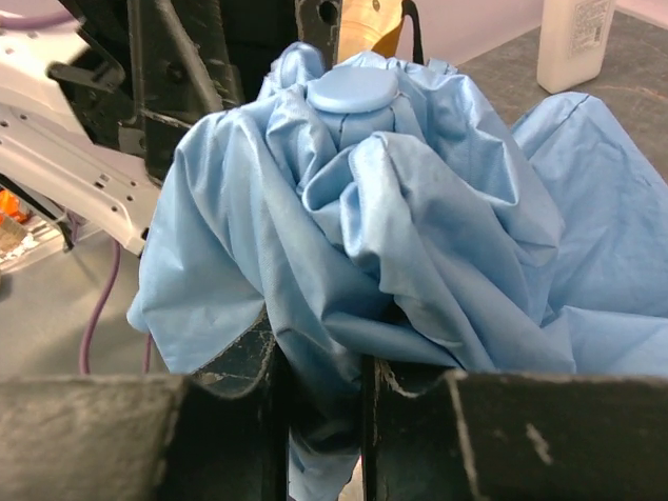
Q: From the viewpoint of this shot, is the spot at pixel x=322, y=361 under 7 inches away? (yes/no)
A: Yes.
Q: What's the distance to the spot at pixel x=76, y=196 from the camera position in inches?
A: 15.6 inches.
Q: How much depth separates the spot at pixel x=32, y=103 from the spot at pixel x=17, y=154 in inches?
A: 3.6 inches.
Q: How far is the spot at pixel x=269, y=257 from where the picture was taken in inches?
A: 3.9 inches.
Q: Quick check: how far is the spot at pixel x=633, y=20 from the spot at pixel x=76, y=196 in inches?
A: 32.4 inches.
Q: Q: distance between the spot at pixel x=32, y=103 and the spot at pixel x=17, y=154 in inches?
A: 4.9 inches.
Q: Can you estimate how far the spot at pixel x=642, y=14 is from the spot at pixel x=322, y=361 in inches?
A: 32.8 inches.
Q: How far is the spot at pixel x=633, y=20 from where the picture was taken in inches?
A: 25.4 inches.
